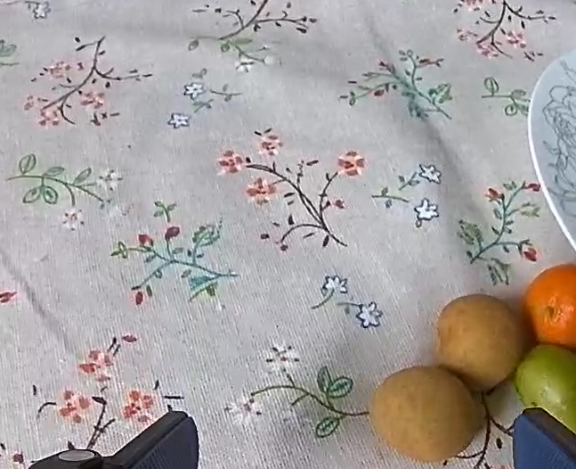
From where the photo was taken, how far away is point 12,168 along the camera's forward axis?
0.25 m

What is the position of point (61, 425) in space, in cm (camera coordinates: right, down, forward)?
(-7.0, 5.7, 18.9)

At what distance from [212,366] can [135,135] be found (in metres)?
0.10

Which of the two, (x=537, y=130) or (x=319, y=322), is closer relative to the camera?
(x=319, y=322)

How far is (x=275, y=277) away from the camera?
0.738 feet

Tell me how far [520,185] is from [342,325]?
3.89 inches

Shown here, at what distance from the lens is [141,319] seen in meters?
0.21

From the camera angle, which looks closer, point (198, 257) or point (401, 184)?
point (198, 257)

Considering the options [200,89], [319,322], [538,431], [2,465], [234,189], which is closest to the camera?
[538,431]

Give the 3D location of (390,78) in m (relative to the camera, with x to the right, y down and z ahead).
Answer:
(0.044, -0.069, 0.287)

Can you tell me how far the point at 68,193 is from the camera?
0.24m

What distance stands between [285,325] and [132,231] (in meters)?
0.07

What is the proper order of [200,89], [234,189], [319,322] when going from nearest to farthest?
[319,322]
[234,189]
[200,89]

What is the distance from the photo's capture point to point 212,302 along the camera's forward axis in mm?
218

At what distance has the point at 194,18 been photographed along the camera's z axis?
30.6 cm

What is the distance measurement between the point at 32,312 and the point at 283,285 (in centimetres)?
8.6

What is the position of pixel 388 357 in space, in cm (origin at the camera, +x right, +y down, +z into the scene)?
(3.2, 4.0, 20.9)

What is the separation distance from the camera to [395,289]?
0.733ft

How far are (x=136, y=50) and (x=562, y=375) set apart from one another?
22.4cm

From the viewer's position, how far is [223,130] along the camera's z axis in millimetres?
265

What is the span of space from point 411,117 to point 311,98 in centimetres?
4.3

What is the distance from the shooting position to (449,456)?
0.18 meters

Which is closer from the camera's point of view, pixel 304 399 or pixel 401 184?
pixel 304 399
